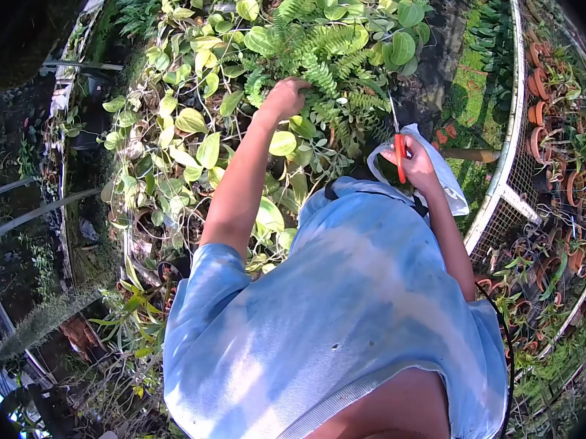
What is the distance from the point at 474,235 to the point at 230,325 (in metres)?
0.855

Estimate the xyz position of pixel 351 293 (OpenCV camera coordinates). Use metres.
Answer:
(0.057, 0.071, 0.204)

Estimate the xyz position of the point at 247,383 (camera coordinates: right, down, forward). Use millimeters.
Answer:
(-40, 142, 154)

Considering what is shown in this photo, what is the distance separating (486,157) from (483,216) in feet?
0.878

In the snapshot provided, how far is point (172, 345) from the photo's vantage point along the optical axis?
0.193 m

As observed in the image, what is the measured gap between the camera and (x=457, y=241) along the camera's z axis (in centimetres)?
34.9

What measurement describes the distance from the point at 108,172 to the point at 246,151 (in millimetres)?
2446

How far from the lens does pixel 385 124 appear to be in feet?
3.577

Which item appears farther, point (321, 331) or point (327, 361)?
point (321, 331)

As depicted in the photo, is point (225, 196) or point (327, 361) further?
point (225, 196)

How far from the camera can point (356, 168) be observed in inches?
49.83

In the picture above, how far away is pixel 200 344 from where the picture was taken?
18.8cm

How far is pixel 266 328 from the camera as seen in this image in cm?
19.6

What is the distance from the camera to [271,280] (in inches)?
10.61

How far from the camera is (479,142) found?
1.014 meters

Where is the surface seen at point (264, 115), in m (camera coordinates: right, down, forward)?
(-0.054, -0.195, 0.390)

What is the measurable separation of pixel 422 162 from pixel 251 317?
40.4 cm

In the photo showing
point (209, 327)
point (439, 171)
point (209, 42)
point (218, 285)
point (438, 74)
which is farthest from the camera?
point (438, 74)

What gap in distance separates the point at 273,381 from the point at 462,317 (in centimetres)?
22.8

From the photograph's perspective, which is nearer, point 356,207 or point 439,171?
point 356,207

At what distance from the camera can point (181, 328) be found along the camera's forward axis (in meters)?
0.206

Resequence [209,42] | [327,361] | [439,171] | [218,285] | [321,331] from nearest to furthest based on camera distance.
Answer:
[327,361]
[321,331]
[218,285]
[209,42]
[439,171]

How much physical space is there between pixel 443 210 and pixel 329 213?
0.760 feet
